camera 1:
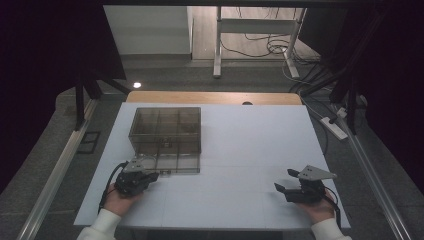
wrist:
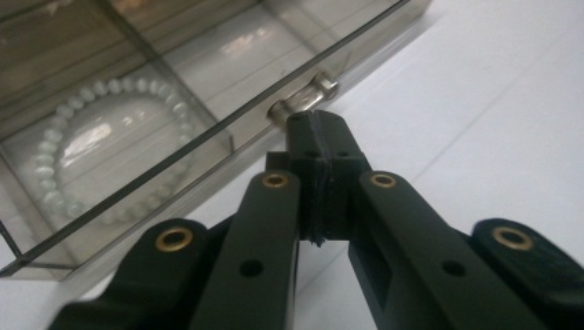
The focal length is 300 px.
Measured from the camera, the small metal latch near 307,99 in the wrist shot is 5.0in away.
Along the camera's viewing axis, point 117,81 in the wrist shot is 5.5in out.
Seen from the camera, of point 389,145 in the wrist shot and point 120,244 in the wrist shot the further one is point 389,145 in the wrist shot.
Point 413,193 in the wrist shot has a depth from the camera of 3.0in.
